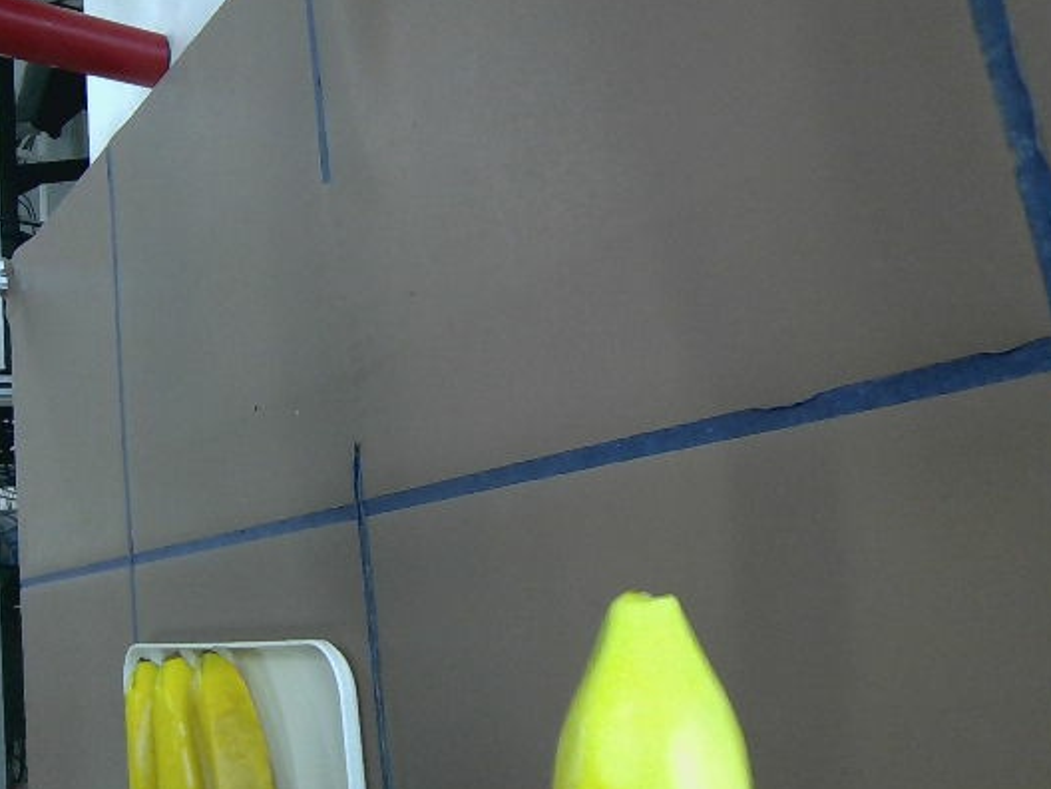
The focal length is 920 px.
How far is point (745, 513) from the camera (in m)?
0.34
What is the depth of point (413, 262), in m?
0.51
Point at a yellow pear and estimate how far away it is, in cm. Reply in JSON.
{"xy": [651, 754], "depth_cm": 12.9}
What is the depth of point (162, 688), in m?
0.68
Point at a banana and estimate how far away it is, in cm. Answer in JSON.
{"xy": [235, 748], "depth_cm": 60.9}
